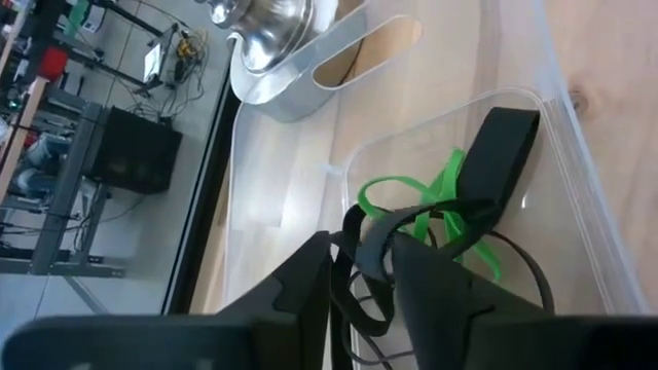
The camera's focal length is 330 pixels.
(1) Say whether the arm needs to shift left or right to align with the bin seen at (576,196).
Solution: right
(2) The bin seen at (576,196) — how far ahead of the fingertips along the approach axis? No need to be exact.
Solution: approximately 3 centimeters
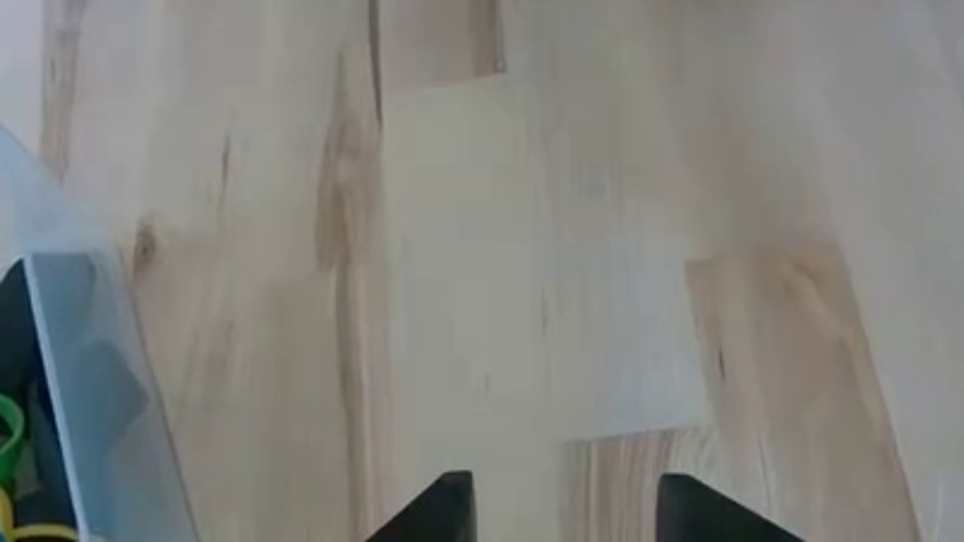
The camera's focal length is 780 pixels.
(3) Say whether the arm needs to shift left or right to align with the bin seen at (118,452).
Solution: left
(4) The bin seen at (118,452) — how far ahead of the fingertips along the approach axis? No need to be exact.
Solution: approximately 11 centimeters
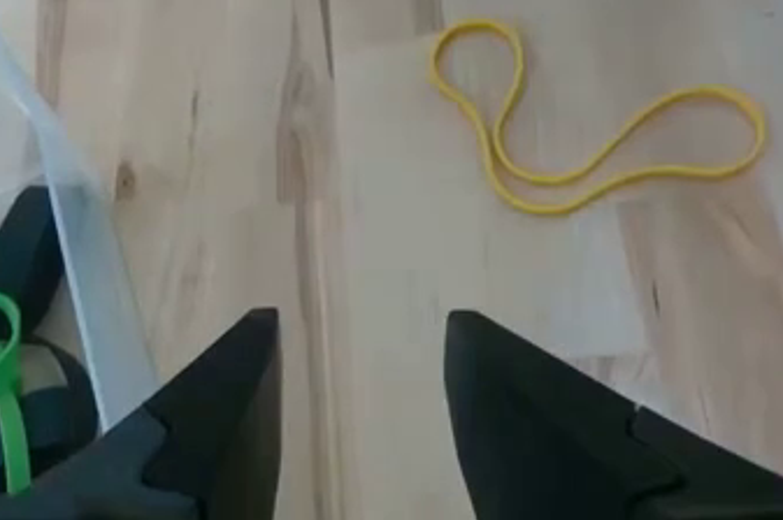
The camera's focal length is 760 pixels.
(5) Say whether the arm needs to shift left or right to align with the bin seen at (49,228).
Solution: left
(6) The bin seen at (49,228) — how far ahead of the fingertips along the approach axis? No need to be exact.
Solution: approximately 15 centimeters
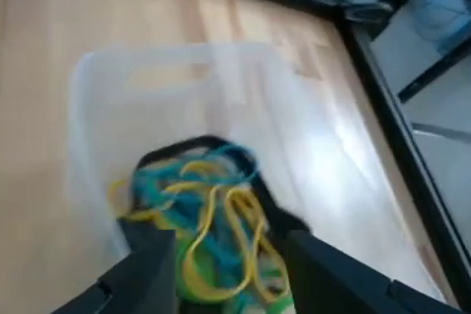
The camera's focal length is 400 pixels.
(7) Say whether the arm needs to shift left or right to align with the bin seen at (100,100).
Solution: left
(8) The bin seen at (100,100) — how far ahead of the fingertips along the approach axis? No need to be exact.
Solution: approximately 18 centimeters
